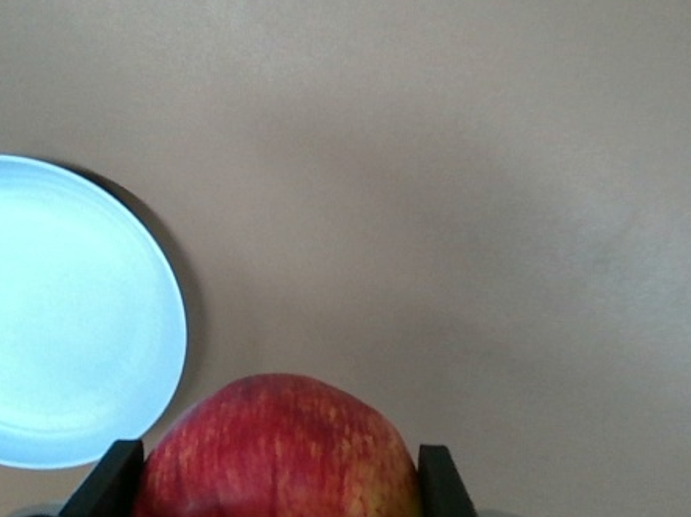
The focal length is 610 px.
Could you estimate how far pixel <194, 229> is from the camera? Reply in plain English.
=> Depth: 36.1 cm.
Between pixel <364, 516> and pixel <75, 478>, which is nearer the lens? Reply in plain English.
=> Pixel <364, 516> is the nearer one.
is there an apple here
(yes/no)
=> Yes
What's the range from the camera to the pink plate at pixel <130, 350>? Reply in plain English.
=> I can't tell, because I don't see any pink plate.
